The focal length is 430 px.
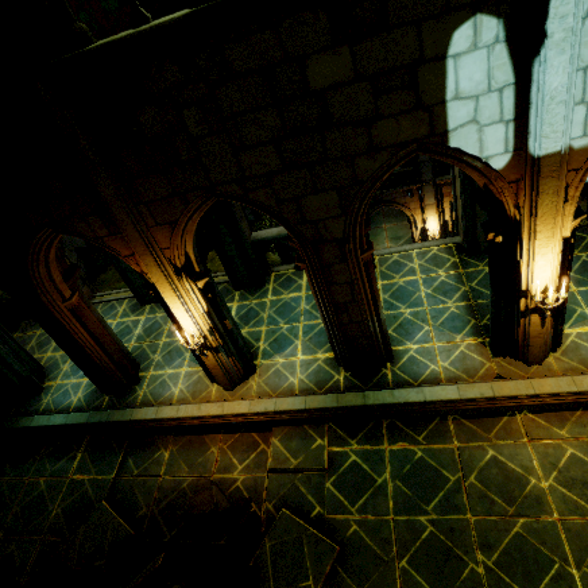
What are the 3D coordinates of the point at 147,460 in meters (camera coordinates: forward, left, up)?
(9.35, 3.13, -3.48)

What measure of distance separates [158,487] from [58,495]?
2.32 metres

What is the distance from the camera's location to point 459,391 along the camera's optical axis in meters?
8.15

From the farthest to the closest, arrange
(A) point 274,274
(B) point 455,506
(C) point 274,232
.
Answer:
(A) point 274,274 > (C) point 274,232 > (B) point 455,506

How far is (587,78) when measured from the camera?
490 cm

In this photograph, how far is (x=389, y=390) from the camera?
8.53m

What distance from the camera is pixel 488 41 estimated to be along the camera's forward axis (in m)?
4.66

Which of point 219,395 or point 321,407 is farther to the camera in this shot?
point 219,395

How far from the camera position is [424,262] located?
10.9m

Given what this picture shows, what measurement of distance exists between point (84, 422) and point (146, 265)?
497cm

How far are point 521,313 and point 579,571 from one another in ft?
11.6

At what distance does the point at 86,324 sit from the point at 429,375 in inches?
278

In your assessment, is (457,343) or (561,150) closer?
(561,150)

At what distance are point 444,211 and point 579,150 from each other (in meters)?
15.4

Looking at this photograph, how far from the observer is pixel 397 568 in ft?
22.7

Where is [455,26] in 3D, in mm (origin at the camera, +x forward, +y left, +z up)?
(4571, -1757, 2940)

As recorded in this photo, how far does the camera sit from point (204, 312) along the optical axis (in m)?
8.25

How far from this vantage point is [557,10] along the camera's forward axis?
4307 mm

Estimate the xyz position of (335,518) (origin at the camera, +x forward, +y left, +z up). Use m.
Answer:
(7.61, -0.64, -3.65)

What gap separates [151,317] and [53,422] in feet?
11.5

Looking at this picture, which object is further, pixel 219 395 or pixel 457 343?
pixel 219 395

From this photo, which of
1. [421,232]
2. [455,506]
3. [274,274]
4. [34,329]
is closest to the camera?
[455,506]

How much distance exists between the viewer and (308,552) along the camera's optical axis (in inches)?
285
